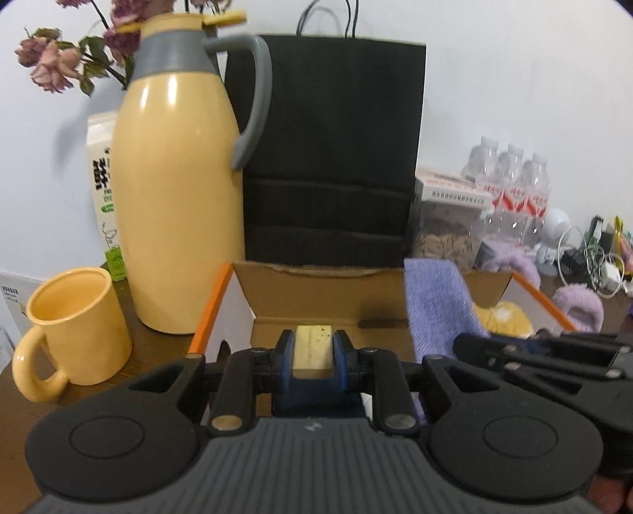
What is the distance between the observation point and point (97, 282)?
9.00 inches

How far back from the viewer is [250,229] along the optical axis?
395 mm

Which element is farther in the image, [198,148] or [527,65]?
[527,65]

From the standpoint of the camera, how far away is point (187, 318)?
0.268 m

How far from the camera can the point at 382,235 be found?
0.392 meters

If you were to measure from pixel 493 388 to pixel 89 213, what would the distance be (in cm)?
69.9

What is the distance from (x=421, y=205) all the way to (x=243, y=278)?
24.0 centimetres

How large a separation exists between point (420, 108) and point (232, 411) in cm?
36.3

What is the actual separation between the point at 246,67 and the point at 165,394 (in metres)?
0.374

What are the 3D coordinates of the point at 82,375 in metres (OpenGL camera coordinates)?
(-0.207, -0.099, -0.188)

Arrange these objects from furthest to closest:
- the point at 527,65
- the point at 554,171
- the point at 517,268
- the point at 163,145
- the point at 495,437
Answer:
the point at 554,171
the point at 527,65
the point at 517,268
the point at 163,145
the point at 495,437

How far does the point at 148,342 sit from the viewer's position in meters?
0.260

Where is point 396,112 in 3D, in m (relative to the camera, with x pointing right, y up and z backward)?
(0.099, 0.185, -0.316)

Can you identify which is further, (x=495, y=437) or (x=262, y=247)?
(x=262, y=247)

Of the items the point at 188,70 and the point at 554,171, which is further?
the point at 554,171

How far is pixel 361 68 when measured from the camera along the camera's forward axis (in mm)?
299

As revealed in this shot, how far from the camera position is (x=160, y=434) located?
0.050m

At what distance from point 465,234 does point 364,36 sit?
0.345 metres

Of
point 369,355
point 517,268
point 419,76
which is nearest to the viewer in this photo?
point 369,355

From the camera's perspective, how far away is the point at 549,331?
229mm

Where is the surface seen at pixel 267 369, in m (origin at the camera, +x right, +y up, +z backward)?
(-0.016, -0.035, -0.095)

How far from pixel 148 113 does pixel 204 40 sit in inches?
3.29

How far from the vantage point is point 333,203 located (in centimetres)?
37.6
